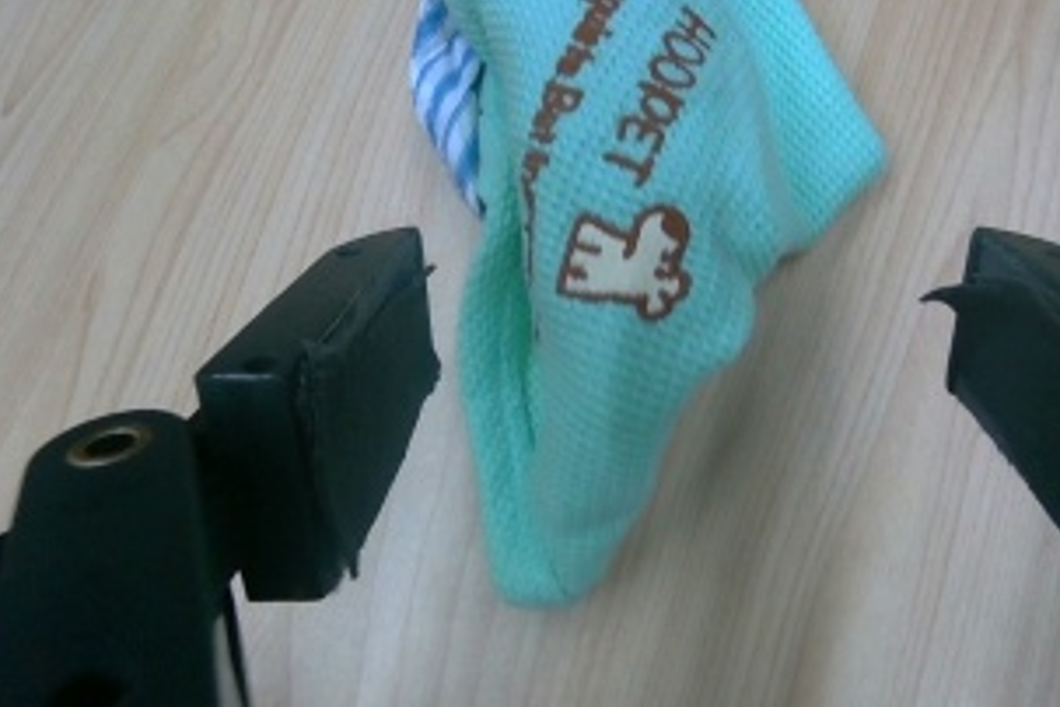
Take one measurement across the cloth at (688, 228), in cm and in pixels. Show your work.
Actual size: about 8.4 cm
Edge pixels: (484, 239), (830, 221)
Size in the image = sqrt((830 - 484)^2 + (239 - 221)^2) = 346 px
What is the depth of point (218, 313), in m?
0.218
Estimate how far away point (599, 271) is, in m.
0.140
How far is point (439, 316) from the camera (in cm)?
20.7
